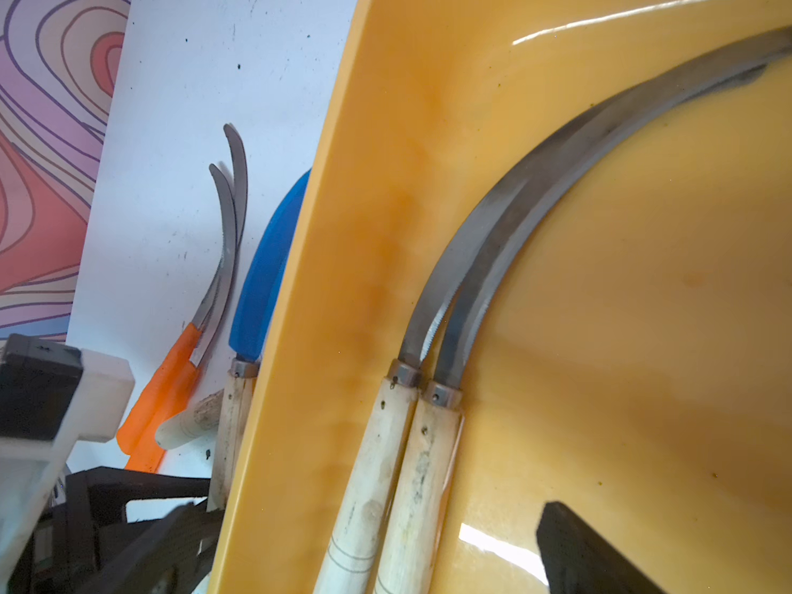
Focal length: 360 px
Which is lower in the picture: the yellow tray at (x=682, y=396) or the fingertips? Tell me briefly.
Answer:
In the picture, the fingertips appear lower than the yellow tray at (x=682, y=396).
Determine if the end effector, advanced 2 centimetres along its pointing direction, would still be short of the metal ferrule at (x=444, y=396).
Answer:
yep
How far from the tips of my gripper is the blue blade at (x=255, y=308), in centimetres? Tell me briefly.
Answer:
Something like 17.3 centimetres.
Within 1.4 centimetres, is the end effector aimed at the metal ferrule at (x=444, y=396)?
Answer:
nope
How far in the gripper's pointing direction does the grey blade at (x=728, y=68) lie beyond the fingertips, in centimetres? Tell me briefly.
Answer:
About 7.4 centimetres, forward only.
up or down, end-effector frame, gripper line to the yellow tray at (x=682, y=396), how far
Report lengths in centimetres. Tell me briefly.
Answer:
Looks like 1.2 centimetres up.
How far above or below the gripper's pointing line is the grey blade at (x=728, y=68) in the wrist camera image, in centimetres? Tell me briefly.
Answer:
A correction of 10.4 centimetres up.
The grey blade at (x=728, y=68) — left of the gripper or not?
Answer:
nope
